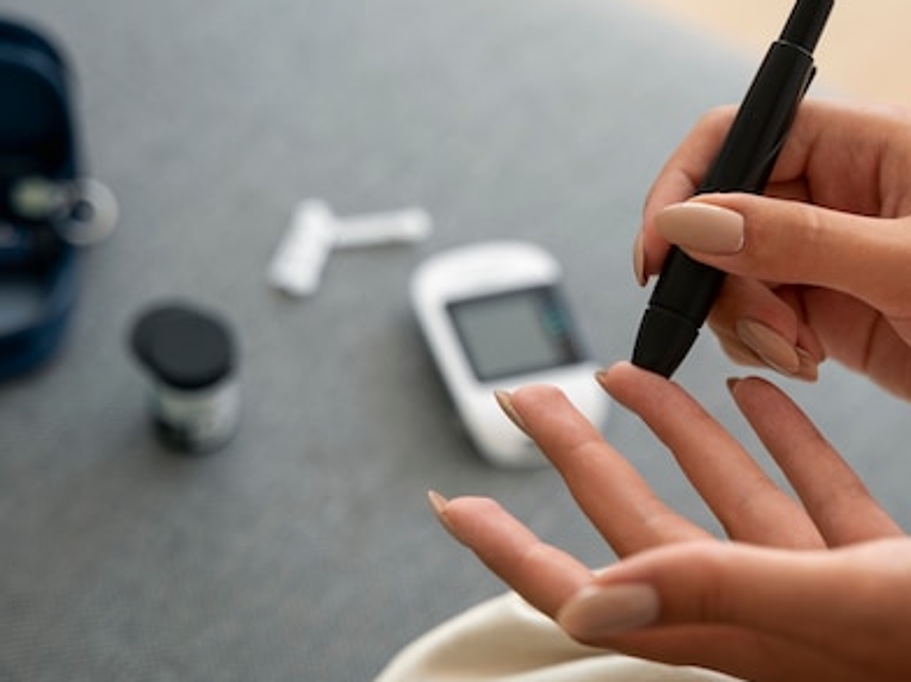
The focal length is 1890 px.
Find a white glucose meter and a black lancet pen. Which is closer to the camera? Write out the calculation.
White glucose meter: at (502, 338), depth ≈ 64.5 cm
Black lancet pen: at (735, 178), depth ≈ 46.9 cm
Depths: 46.9 < 64.5
Closer to the camera: black lancet pen
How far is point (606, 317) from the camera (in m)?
0.66
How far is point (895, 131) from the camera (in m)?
0.47
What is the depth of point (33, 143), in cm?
65.0
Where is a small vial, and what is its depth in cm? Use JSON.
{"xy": [189, 375], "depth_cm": 57.8}
